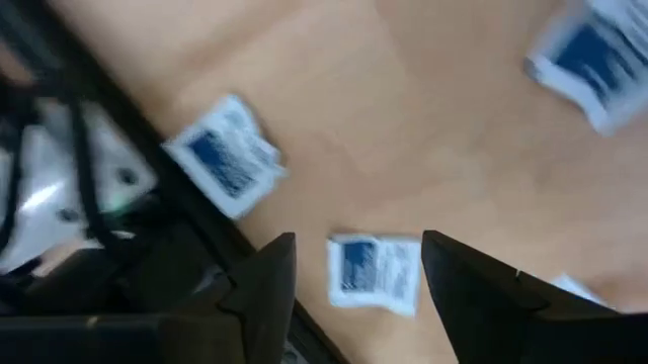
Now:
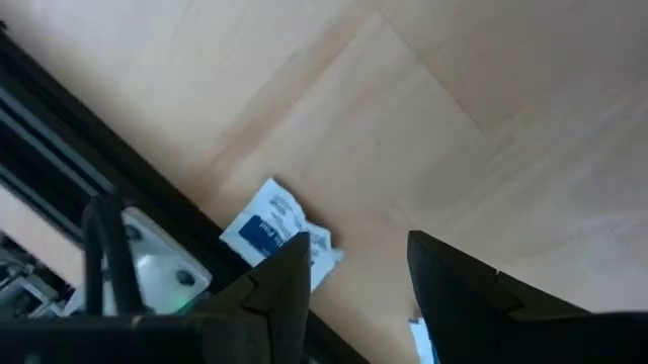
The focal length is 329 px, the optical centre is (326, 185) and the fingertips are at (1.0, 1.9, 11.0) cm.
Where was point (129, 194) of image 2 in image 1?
[80, 84]
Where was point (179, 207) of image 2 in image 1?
[129, 109]
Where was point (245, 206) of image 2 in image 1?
[198, 119]
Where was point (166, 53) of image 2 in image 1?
out of view
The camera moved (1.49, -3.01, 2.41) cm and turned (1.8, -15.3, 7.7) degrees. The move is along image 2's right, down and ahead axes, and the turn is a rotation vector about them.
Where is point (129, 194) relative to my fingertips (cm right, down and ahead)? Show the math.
Same point in image 1: (80, 84)
Lens distortion: small
With the camera's turn undone = (80, 84) rotated by (-1.8, 15.3, -7.7) degrees = (189, 132)
Disparity in y = 132 - 194 = -62 px
Pixels from centre = 132 - 185 = -53 px
Depth = (focal length * move down - pixels from centre * move ahead) / disparity = (329 * (-3.01) - (-53) * 2.41) / (-62) = (-990.29 - (-127.73)) / (-62) = -862.56 / (-62) = 13.9 cm
Right of the camera = (x - centre x) * depth / focal length = (129 - 326) * 13.9 / 329 = -8.3 cm
Down from the camera = (y - centre y) * depth / focal length = (194 - 185) * 13.9 / 329 = 0.4 cm
Offset = (right, down, depth) - fingertips = (-8.3, 0.4, 13.9) - (1.0, 1.9, 11.0) = (-9.3, -1.5, 2.9) cm
Between the fingers? no
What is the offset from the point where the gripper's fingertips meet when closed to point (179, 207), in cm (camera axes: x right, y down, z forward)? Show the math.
Same point in image 1: (129, 109)
Lens distortion: small
With the camera's turn undone = (129, 109) rotated by (-1.8, 15.3, -7.7) degrees = (228, 146)
Disparity in y = 146 - 207 = -61 px
Pixels from centre = 146 - 185 = -39 px
Depth = (focal length * move down - pixels from centre * move ahead) / disparity = (329 * (-3.01) - (-39) * 2.41) / (-61) = (-990.29 - (-93.99)) / (-61) = -896.3 / (-61) = 14.7 cm
Right of the camera = (x - centre x) * depth / focal length = (179 - 326) * 14.7 / 329 = -6.6 cm
Down from the camera = (y - centre y) * depth / focal length = (207 - 185) * 14.7 / 329 = 1.0 cm
Offset = (right, down, depth) - fingertips = (-6.6, 1.0, 14.7) - (1.0, 1.9, 11.0) = (-7.6, -0.9, 3.7) cm
Between the fingers? no
